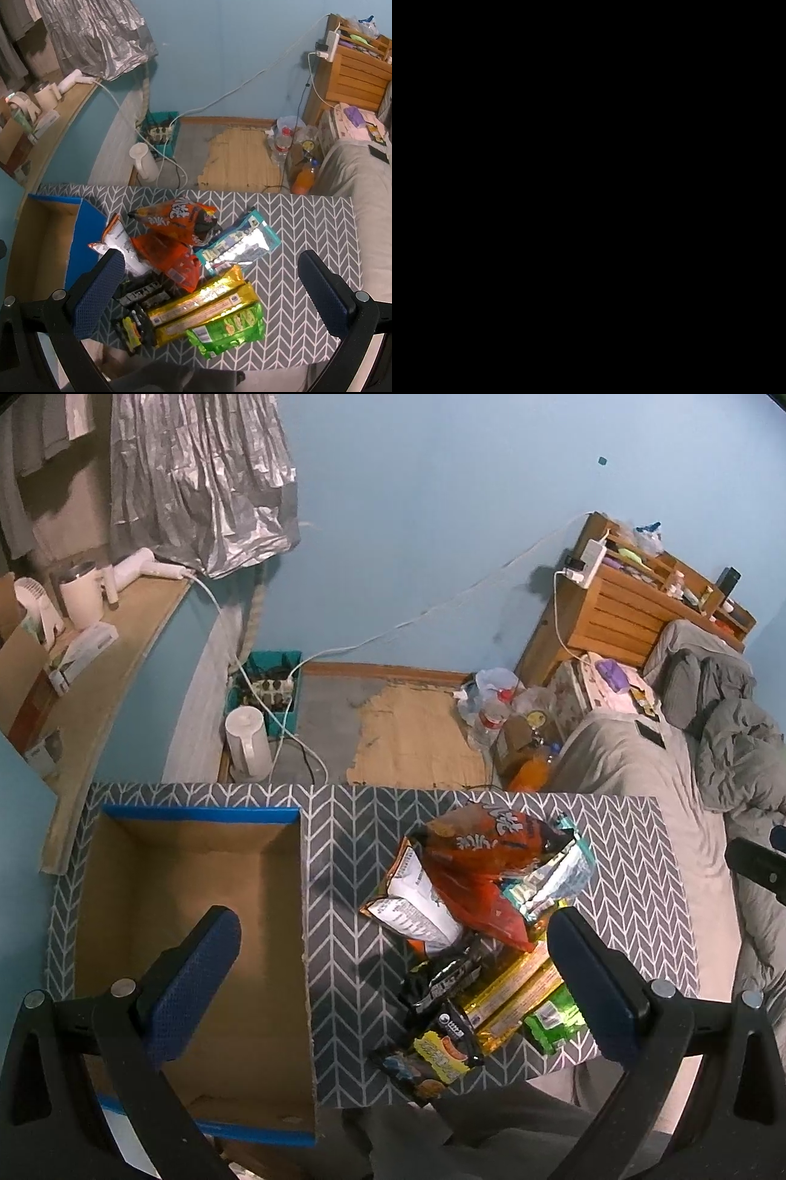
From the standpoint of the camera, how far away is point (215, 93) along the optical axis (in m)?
1.285

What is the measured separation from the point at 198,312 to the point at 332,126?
110.4 centimetres

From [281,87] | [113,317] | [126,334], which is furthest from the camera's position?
[281,87]

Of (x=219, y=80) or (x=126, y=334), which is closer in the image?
(x=126, y=334)

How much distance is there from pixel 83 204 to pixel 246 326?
0.392m

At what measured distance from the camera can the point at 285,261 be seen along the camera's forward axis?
1.272 ft

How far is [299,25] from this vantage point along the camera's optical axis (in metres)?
0.732

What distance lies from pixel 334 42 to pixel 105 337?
4.668ft

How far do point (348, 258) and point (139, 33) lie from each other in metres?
1.162

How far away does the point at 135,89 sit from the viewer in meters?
1.258

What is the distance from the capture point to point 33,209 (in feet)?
1.444

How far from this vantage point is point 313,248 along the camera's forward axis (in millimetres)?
388

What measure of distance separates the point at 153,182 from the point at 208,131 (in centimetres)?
55.8

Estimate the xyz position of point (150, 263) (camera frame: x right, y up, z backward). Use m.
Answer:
(-0.085, -0.122, -0.358)

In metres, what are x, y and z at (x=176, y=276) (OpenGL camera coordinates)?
(-0.036, -0.145, -0.356)

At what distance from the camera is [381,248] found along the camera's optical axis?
54.3 centimetres

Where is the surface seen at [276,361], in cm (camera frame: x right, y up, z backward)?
(15.1, -33.3, -29.0)

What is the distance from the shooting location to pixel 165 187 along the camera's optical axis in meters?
1.333

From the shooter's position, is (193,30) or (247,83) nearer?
(193,30)

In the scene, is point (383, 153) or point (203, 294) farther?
point (383, 153)

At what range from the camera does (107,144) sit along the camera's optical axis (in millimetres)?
1042

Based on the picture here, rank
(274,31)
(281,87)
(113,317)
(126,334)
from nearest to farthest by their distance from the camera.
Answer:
(126,334)
(113,317)
(274,31)
(281,87)

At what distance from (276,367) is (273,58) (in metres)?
1.387
